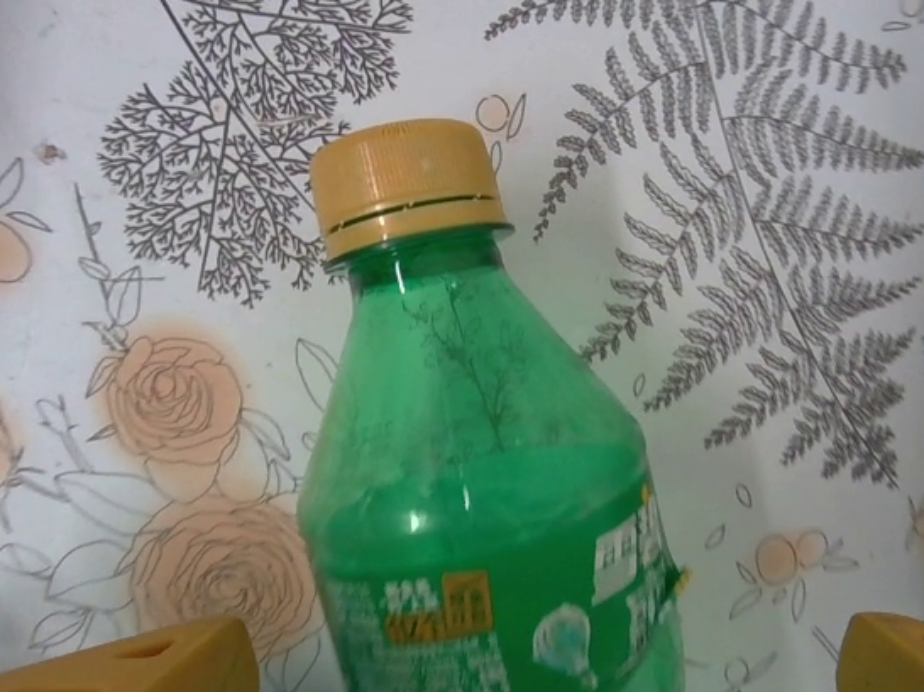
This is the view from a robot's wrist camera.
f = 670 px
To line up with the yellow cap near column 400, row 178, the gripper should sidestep left.
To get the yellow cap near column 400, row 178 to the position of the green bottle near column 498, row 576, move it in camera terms 2 centimetres to the right, 6 centimetres down and 1 centimetre back.
